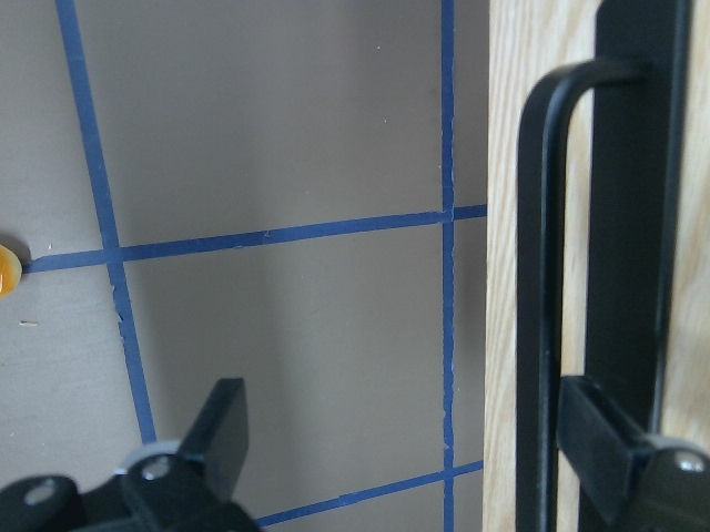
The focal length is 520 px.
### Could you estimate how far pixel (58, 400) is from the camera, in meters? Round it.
About 0.35 metres.

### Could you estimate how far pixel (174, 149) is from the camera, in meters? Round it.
About 0.33 metres.

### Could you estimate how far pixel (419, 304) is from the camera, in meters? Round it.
About 0.41 metres.

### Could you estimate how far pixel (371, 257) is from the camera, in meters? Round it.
About 0.38 metres.

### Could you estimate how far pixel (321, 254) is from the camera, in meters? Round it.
About 0.37 metres.

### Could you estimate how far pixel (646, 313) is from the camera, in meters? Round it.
About 0.14 metres.

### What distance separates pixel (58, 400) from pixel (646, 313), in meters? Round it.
About 0.36 metres.

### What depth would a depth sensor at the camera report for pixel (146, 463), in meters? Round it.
About 0.10 metres.

